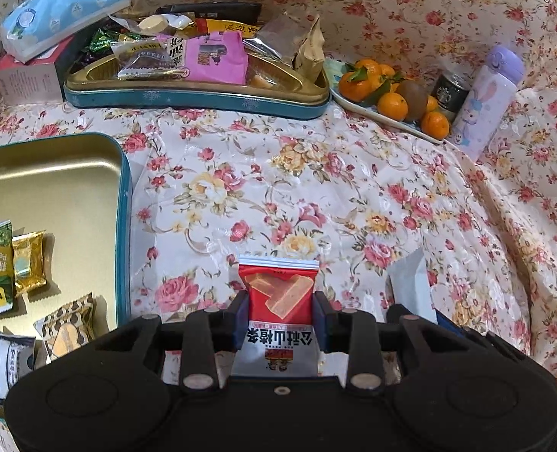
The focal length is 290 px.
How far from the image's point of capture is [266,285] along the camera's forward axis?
0.153m

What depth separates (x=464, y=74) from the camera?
1.129 ft

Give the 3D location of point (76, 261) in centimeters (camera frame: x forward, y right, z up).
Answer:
(16.6, -14.6, -2.5)

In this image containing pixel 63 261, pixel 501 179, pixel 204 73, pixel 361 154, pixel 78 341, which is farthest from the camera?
pixel 501 179

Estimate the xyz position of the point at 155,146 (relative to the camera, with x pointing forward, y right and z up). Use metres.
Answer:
(0.228, -0.109, 0.071)

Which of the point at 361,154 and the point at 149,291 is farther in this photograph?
the point at 361,154

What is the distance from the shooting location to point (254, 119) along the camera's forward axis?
10.77 inches

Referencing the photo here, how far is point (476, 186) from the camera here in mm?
328

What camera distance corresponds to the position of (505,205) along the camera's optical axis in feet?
0.930

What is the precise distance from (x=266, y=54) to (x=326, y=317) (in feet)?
0.944

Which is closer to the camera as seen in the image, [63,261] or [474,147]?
[63,261]

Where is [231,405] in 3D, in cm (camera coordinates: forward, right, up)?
(5.3, -1.1, -3.9)

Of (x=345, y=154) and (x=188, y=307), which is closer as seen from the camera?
(x=188, y=307)

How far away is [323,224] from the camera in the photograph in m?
0.235

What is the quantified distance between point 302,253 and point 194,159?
4.85 inches

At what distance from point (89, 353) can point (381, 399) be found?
0.078m

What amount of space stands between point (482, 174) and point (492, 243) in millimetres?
100

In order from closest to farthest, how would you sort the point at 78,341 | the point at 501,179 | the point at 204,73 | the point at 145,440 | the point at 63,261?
the point at 145,440
the point at 78,341
the point at 63,261
the point at 204,73
the point at 501,179

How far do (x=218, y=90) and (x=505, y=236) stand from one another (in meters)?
0.392

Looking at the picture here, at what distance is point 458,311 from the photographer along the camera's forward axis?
0.748ft

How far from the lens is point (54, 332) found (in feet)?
0.409

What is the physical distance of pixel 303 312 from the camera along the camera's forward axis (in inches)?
5.77

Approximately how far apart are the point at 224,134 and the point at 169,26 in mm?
181
